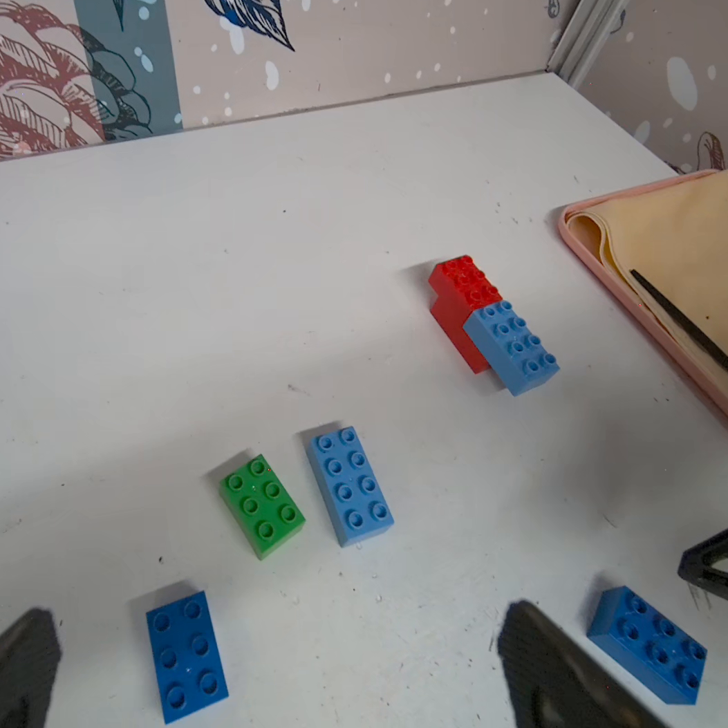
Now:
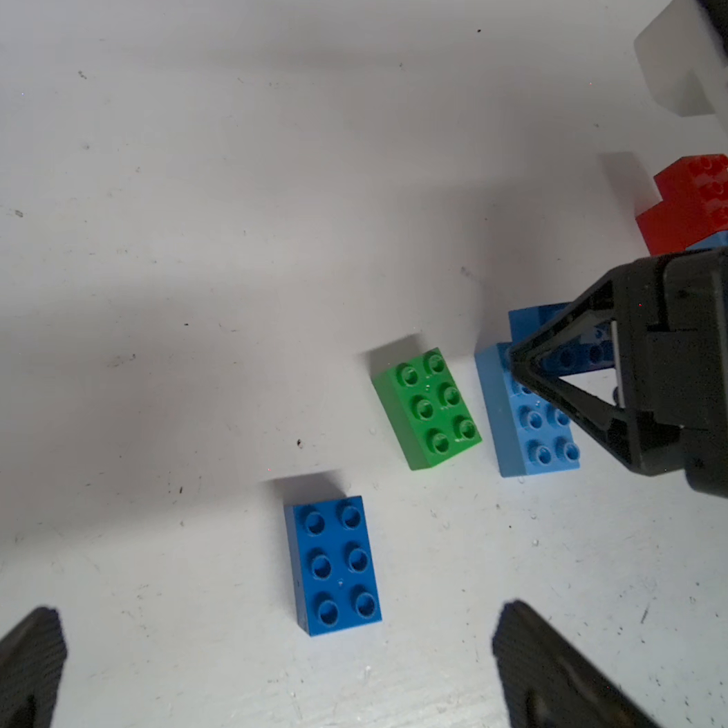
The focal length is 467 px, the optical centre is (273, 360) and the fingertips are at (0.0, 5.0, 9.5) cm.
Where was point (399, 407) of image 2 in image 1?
[236, 510]
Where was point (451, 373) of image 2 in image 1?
[274, 472]
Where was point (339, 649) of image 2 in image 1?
out of view
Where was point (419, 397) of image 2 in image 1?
[246, 497]
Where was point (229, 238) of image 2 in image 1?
[95, 411]
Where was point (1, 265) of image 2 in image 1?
out of view
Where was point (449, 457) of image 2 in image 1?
[281, 540]
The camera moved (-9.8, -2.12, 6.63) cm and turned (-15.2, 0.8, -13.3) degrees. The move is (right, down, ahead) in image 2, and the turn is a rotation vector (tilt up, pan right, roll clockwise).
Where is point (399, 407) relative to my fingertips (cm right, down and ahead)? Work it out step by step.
In image 1: (236, 510)
Lens distortion: small
Corrected for the turn = (236, 510) rotated by (15.2, -0.8, 13.3) degrees = (213, 370)
Disparity in x = 213 − 399 = -186 px
Pixels from centre = 213 − 273 = -60 px
Depth = (focal length × move right − pixels from centre × move ahead) / disparity = (467 × (-9.8) − (-60) × 6.63) / (-186) = (-4576.6 − (-397.8)) / (-186) = -4178.8 / (-186) = 22.5 cm
Right of the camera ≈ 6.1 cm
Down from the camera ≈ 2.1 cm
Offset = (right, down, depth) − fingertips = (6.1, 2.1, 22.5) − (0.0, 5.0, 9.5) = (6.1, -2.9, 13.0) cm
Between the fingers? no
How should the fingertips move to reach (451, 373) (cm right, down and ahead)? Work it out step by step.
In image 1: (274, 472)
Lens distortion: small
Corrected for the turn = (274, 472) rotated by (15.2, -0.8, 13.3) degrees = (257, 344)
Disparity in x = 257 − 451 = -194 px
Pixels from centre = 257 − 273 = -16 px
Depth = (focal length × move right − pixels from centre × move ahead) / disparity = (467 × (-9.8) − (-16) × 6.63) / (-194) = (-4576.6 − (-106.08)) / (-194) = -4470.52 / (-194) = 23.0 cm
Right of the camera = (x − centre x) × depth / focal length = (451 − 273) × 23.0 / 467 = 8.8 cm
Down from the camera = (y − centre y) × depth / focal length = (373 − 360) × 23.0 / 467 = 0.6 cm
Offset = (right, down, depth) − fingertips = (8.8, 0.6, 23.0) − (0.0, 5.0, 9.5) = (8.8, -4.4, 13.5) cm
Between the fingers? no
